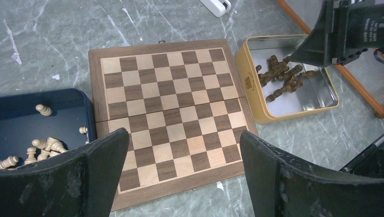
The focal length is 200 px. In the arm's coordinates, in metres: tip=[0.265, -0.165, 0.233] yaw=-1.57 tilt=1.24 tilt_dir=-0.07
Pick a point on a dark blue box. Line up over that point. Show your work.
Dark blue box: pixel (27, 112)
Spot straight below the gripper: (163, 158)
Offset right in the image ≈ -0.234 m
Offset up in the image ≈ 0.070 m
Image right, in the arm's axes = (cos(yaw), sin(yaw)) = (cos(-1.57), sin(-1.57)) = (0.001, -1.000)
Image up, in the arm's axes = (-sin(yaw), cos(yaw)) = (1.000, 0.001)
Move = offset right × image right + offset up × image up = -0.234 × (0.001, -1.000) + 0.070 × (1.000, 0.001) = (0.070, 0.234) m
Goal = tip + move = (0.265, -0.165) + (0.070, 0.234) = (0.335, 0.069) m
Length of the move = √(0.070² + 0.234²) = 0.244 m
Lined up to begin with (within 0.02 m)? 0.244 ≥ 0.02, so no
